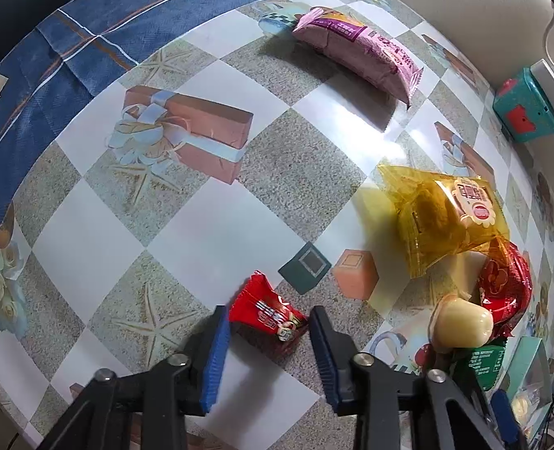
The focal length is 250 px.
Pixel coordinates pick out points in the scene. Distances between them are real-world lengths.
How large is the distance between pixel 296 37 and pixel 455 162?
0.162 metres

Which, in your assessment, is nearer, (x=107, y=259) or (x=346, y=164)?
(x=107, y=259)

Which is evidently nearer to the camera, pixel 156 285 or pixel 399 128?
pixel 156 285

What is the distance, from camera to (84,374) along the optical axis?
9.7cm

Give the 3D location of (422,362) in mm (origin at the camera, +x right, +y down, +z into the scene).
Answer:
(104, 94, 136)

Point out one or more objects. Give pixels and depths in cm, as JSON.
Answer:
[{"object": "checked tablecloth", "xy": [193, 245], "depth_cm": 12.5}, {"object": "small red candy packet", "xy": [268, 314], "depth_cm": 11.8}]

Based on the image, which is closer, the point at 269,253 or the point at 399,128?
the point at 269,253

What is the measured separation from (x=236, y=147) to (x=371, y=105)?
10.6 cm

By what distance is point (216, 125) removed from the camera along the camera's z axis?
139mm

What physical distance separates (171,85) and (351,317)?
18.5 cm

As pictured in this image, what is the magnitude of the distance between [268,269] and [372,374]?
0.253 feet

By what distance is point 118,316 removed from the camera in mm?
110

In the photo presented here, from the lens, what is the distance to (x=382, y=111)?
0.540ft

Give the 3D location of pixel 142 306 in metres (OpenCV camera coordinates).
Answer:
(-0.071, 0.042, 0.114)

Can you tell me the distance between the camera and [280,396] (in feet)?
0.386

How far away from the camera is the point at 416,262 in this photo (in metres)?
0.118

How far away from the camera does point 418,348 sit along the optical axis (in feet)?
0.452

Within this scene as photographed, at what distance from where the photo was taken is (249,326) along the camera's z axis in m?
0.123
